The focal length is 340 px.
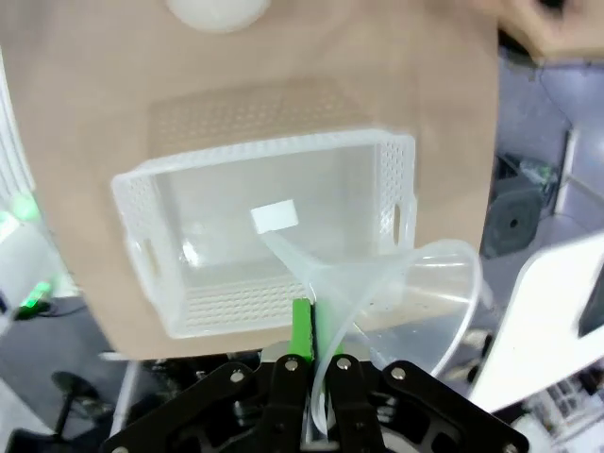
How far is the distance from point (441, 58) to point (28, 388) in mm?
3085

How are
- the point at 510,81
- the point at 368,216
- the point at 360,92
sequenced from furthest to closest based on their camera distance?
the point at 510,81 > the point at 368,216 > the point at 360,92

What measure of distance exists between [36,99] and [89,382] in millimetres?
2211

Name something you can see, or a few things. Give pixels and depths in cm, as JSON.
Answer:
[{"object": "funnel", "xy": [419, 288], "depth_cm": 16.0}]

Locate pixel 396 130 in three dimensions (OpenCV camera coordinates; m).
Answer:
(0.107, -0.115, 0.373)

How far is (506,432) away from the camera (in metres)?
0.068

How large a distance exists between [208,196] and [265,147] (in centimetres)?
11.4

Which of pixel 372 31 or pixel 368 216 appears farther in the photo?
pixel 368 216

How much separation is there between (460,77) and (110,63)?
39.3cm

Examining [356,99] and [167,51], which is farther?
[356,99]

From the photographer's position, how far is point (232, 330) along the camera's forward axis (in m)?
0.393

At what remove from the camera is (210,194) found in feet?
1.264

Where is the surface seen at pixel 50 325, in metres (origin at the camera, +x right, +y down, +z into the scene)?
(-1.455, 0.542, 1.522)

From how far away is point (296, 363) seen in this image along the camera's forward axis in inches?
3.97

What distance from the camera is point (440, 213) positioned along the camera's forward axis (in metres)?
0.440

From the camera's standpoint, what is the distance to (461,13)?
0.304 metres

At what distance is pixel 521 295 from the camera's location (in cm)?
57.6

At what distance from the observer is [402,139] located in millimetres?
304
